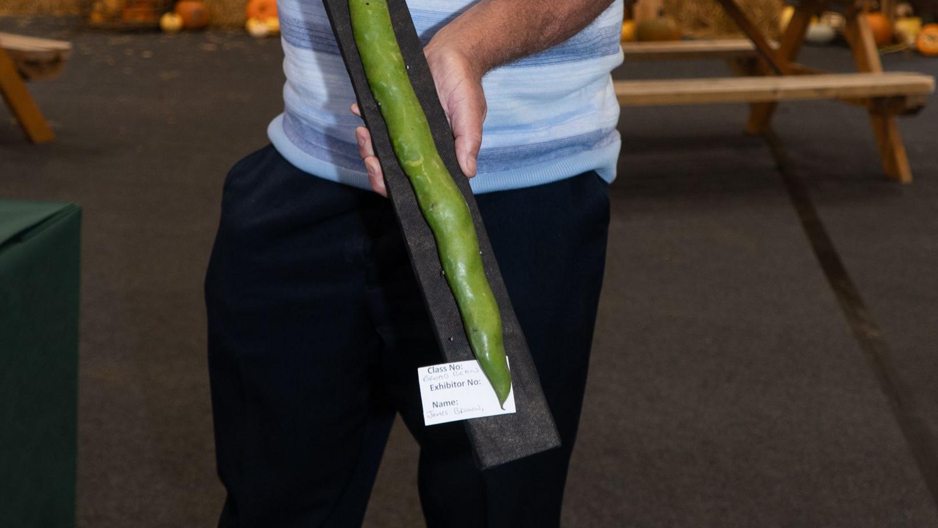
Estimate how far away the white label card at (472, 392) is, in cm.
95.2
